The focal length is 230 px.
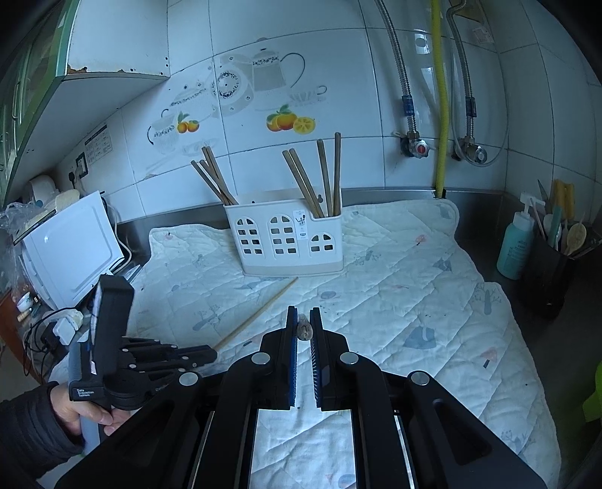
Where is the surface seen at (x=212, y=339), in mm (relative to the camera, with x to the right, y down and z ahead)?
(-127, 121, 301)

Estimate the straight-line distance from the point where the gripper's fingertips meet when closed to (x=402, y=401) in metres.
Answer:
0.077

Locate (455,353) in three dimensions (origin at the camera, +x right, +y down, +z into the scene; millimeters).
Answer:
(189, 118, 216)

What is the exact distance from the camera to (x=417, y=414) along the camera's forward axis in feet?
0.160

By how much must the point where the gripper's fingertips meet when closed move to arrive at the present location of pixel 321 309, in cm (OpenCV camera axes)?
(3.1, 4.2, 20.2)

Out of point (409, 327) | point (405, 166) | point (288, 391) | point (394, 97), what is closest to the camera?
point (288, 391)

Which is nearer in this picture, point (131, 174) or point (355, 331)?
point (355, 331)

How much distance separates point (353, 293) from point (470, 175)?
383 millimetres

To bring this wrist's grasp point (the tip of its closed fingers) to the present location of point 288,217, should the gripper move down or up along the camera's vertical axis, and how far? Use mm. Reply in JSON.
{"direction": "up", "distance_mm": 97}

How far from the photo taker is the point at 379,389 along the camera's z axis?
61mm

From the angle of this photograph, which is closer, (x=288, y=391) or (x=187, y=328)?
(x=288, y=391)

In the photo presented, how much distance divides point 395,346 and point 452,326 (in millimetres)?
87

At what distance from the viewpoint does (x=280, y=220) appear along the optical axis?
14.36 inches

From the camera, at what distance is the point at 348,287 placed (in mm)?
364

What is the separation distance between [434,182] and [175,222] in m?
0.643

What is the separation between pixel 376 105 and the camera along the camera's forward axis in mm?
368

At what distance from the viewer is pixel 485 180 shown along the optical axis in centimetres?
38.6

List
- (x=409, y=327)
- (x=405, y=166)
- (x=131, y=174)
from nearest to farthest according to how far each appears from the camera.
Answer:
1. (x=409, y=327)
2. (x=405, y=166)
3. (x=131, y=174)

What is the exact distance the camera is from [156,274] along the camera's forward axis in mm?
490

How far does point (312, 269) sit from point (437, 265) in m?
0.235

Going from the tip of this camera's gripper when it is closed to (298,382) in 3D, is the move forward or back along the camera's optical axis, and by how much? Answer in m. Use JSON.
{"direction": "forward", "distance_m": 0.103}

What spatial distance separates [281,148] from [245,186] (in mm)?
121

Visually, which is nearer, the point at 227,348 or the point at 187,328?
the point at 227,348

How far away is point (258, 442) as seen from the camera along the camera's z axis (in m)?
0.172

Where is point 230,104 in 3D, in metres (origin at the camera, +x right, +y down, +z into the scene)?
(-0.150, -0.326, 0.406)

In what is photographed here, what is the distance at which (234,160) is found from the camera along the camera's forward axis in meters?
0.472

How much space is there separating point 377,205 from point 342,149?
13.4 cm
